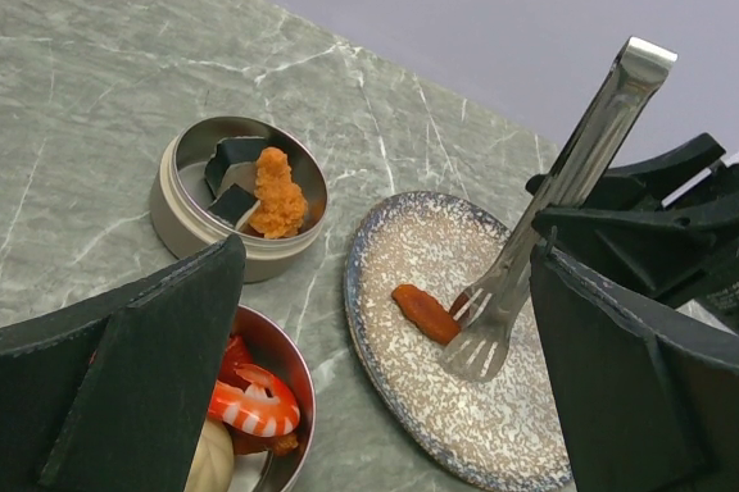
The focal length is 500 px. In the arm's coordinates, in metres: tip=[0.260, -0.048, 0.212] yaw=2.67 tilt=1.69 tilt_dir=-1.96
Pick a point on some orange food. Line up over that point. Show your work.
Orange food: at (280, 215)
Where the gripper would land: (181, 461)
Offset right in the image ≈ 0.007 m
Offset up in the image ≈ 0.154 m
Image right, in the arm's axes = (cos(yaw), sin(yaw)) = (cos(2.67), sin(2.67)) = (-0.891, 0.454)
Image up, in the arm's axes = (-sin(yaw), cos(yaw)) = (-0.454, -0.891)
Move = offset right × image right + offset up × image up = 0.007 × (-0.891, 0.454) + 0.154 × (-0.454, -0.891) = (-0.076, -0.134) m
Goal = tip + move = (0.260, -0.048) + (-0.076, -0.134) = (0.184, -0.182) m
Distance to move = √((-0.076)² + (-0.134)²) = 0.154 m
Lined up before moving (within 0.02 m)? 0.154 ≥ 0.02, so no
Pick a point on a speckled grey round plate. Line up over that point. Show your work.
Speckled grey round plate: at (493, 432)
Where the gripper would land: (181, 461)
Offset right in the image ≈ 0.216 m
Offset up in the image ≈ 0.062 m
Image right, in the arm's axes = (cos(yaw), sin(yaw)) = (cos(2.67), sin(2.67)) = (-0.891, 0.454)
Image up, in the arm's axes = (-sin(yaw), cos(yaw)) = (-0.454, -0.891)
Move = offset right × image right + offset up × image up = 0.216 × (-0.891, 0.454) + 0.062 × (-0.454, -0.891) = (-0.221, 0.043) m
Goal = tip + move = (0.260, -0.048) + (-0.221, 0.043) = (0.039, -0.005) m
Distance to move = √((-0.221)² + 0.043²) = 0.225 m
Lined up before moving (within 0.02 m)? 0.225 ≥ 0.02, so no
